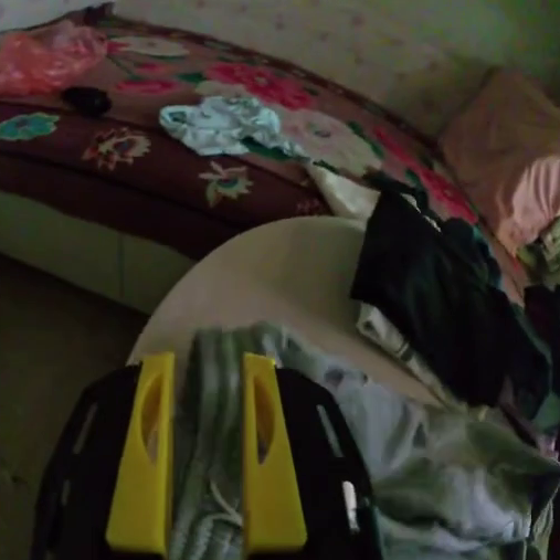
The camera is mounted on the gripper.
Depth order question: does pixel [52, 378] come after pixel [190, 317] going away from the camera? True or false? true
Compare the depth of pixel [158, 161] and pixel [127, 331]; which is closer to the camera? pixel [158, 161]
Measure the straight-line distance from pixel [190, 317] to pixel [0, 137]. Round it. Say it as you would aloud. sixty-nine centimetres
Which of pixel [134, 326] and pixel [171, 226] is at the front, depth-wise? pixel [171, 226]
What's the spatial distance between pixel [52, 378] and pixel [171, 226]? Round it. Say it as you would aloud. seventy centimetres
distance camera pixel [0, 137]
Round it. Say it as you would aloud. fifty-one centimetres
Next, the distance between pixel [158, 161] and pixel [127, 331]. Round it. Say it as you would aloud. sixty-six centimetres
